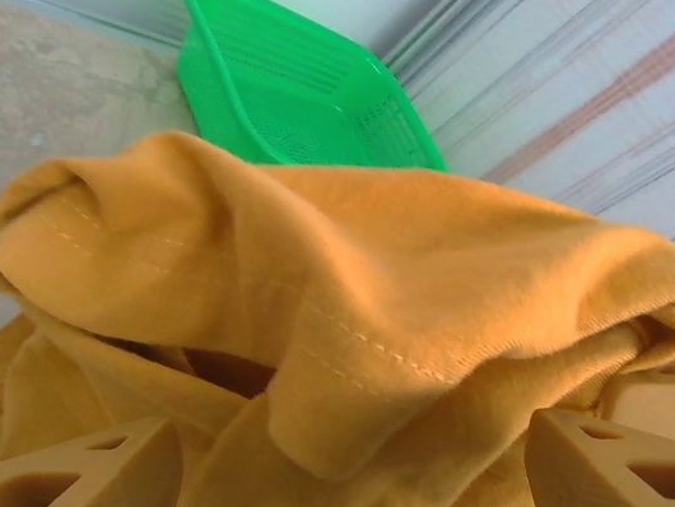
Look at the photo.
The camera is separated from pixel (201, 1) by 0.524 m.
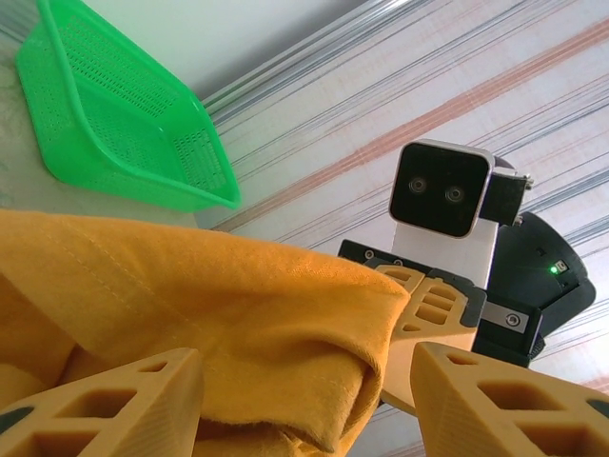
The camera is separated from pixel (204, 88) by 0.829 m.
